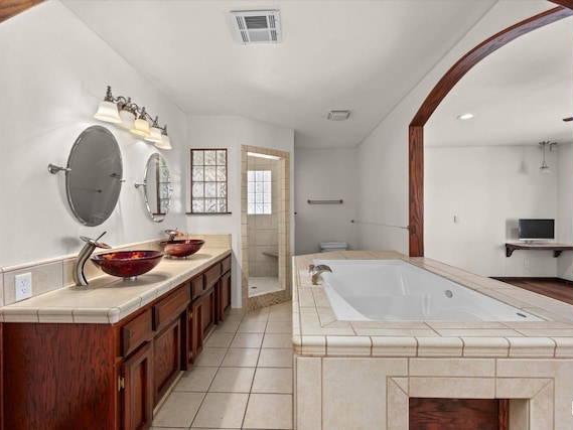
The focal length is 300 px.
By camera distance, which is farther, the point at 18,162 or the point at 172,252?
the point at 172,252

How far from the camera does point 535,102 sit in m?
3.19

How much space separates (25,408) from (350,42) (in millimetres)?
2776

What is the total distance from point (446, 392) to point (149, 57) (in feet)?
9.18

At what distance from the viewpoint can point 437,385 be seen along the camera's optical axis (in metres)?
1.06

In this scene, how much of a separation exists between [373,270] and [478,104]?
2.23 m

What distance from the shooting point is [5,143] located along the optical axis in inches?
54.7

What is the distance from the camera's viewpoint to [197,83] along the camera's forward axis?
278cm

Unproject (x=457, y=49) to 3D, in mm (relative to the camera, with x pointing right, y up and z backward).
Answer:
(1228, 1184, -2109)

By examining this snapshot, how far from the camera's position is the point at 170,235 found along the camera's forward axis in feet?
9.74

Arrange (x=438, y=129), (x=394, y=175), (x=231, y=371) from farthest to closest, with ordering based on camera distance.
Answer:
(x=438, y=129) > (x=394, y=175) > (x=231, y=371)

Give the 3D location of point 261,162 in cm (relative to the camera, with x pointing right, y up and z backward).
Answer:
(-46, 95, -536)

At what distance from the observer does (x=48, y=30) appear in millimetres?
1636

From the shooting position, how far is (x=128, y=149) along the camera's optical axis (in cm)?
244

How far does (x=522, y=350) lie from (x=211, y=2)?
2248 mm

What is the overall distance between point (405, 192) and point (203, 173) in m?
2.38

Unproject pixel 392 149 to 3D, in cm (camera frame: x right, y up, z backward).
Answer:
(127, 78, -353)

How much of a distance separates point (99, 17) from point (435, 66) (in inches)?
97.4

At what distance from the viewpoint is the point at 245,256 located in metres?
3.74

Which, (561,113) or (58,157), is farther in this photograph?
(561,113)

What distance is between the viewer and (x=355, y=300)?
2618mm

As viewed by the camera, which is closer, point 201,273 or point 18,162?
point 18,162

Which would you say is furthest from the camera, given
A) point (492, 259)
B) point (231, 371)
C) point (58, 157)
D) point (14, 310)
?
point (492, 259)
